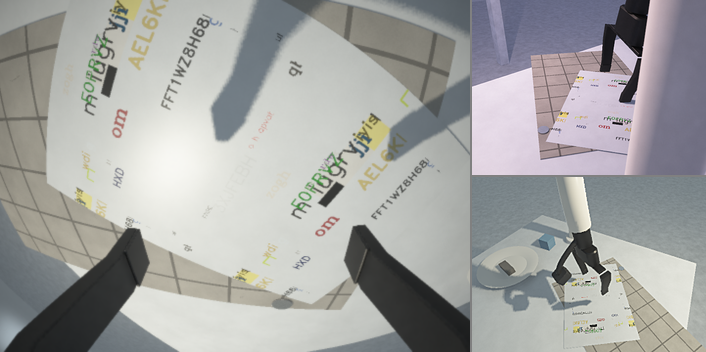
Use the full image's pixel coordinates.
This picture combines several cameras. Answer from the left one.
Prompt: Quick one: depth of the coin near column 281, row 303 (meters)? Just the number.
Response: 0.241

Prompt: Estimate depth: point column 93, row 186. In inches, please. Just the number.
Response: 7.5

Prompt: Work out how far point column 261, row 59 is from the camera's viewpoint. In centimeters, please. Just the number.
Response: 12.5

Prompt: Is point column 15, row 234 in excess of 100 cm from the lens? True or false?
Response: true

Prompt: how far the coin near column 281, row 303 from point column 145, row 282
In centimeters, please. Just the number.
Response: 15.1

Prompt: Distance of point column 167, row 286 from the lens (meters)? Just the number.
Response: 0.254

